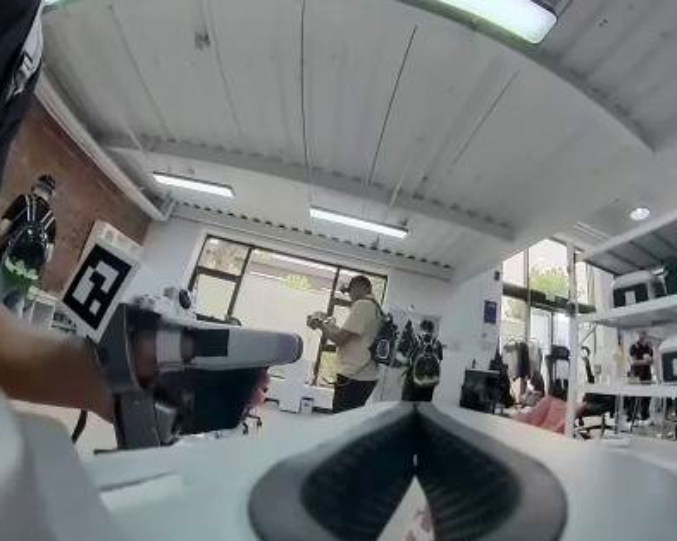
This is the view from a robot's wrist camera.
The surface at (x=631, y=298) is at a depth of 0.9 metres.
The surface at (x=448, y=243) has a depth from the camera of 3.8 metres.
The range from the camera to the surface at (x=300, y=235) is 4.8 metres.
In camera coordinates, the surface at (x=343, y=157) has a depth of 2.6 metres.
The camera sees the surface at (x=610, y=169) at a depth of 1.4 metres.
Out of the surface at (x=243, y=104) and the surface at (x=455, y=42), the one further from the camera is the surface at (x=243, y=104).
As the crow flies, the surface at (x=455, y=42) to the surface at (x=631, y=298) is 1.9 metres.
